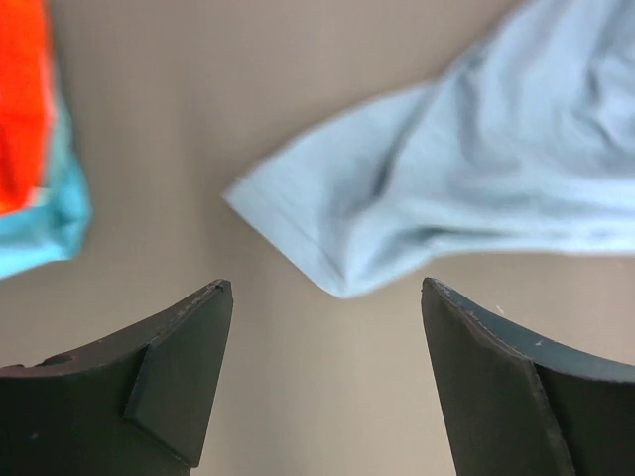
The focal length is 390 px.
* **remaining stroke from the jaw tips to the orange t-shirt at [20, 99] (metres):** 0.140
* **claw tip to the teal t-shirt at [40, 233] distance (metres):** 0.228
* **fingers to the blue-grey t-shirt at [476, 169] forward along the gripper's pointing direction (metres):** 0.149
* **the orange t-shirt at [20, 99] left-right offset from the fingertips (metres; use signs: + is right):** -0.193
